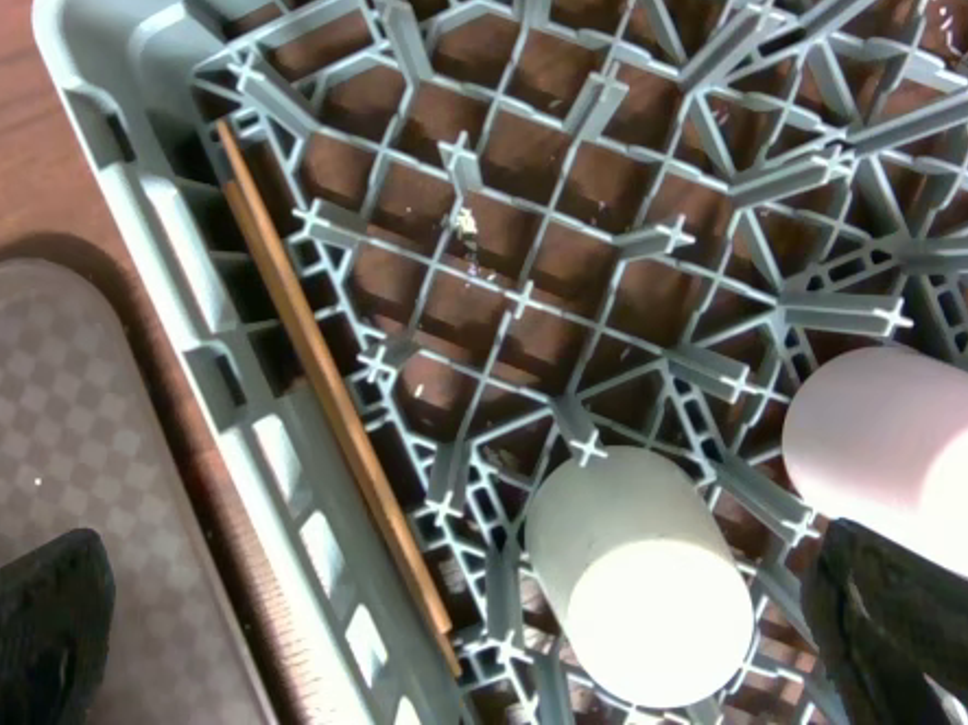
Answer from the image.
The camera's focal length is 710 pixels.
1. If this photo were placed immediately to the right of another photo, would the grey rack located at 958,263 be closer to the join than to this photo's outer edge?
No.
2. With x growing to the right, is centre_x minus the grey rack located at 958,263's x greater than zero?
No.
